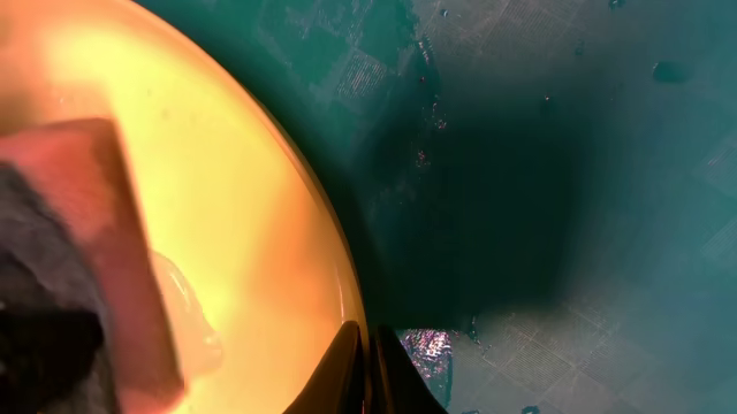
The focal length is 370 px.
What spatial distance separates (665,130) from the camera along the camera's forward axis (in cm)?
7.5

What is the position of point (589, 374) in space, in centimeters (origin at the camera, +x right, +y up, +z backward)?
(5.5, -4.2, -9.1)

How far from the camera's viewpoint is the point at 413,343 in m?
0.102

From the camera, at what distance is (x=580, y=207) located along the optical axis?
0.083 metres

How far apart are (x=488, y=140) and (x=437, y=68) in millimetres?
20

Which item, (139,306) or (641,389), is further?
(139,306)

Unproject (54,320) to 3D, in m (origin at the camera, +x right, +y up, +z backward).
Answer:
(-0.088, -0.033, -0.105)

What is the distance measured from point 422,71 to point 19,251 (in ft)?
0.447

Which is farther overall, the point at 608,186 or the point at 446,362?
the point at 446,362

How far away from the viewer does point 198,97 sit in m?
0.098

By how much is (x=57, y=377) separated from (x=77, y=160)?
2.47 inches

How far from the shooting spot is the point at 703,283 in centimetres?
8.0

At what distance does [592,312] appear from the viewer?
87 mm

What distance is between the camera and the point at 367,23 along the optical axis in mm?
86

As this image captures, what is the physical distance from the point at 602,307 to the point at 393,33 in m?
0.080

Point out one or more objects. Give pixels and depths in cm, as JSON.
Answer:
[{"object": "sponge", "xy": [69, 253], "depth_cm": 11.7}, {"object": "tray floor", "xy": [553, 173], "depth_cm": 8.3}]

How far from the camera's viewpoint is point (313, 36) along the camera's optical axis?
0.294 feet
